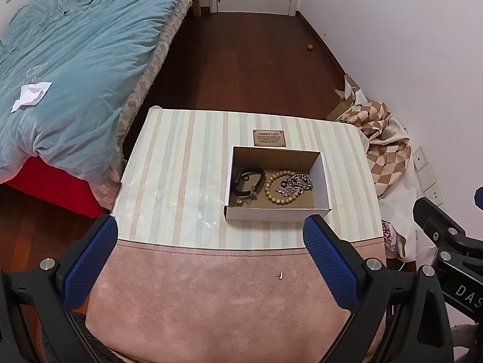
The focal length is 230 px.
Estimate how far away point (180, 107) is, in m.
1.228
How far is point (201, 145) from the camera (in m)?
0.507
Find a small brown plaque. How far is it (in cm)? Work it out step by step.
Position in the image: (268, 137)
Edge pixels: (252, 138), (285, 138)
Span in the image = 285 − 252 = 33 px
True span ≈ 7.6 cm
Depth = focal length × true span ÷ span in the image = 230 × 7.6 ÷ 33 = 53.0 cm
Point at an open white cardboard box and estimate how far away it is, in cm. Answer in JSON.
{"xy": [277, 215], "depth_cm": 36.0}
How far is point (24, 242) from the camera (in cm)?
76.4
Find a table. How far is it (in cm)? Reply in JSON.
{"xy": [185, 165], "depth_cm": 47.8}
